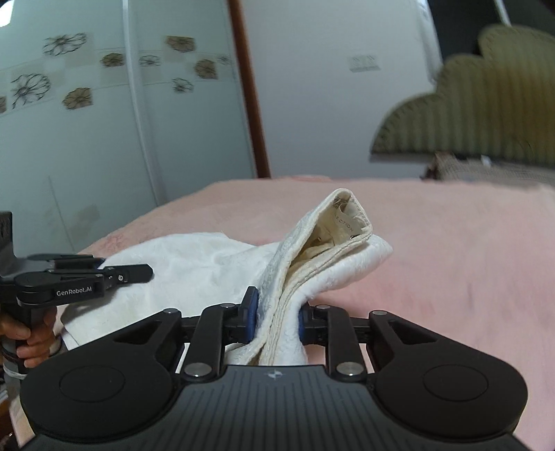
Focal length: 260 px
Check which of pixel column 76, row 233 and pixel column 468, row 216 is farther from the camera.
Pixel column 76, row 233 is the more distant one.
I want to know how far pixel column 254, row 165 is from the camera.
Somewhere near 1.76 m.
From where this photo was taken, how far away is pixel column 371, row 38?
I'd estimate 1.08 m.
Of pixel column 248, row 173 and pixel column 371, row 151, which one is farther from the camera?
Pixel column 248, row 173 lies farther out.
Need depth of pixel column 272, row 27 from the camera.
Approximately 1.31 m.
